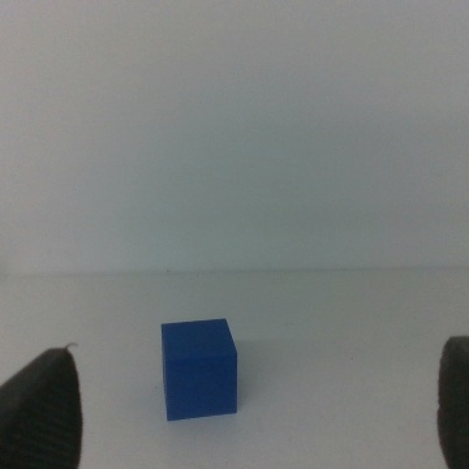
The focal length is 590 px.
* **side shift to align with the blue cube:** 34 mm left
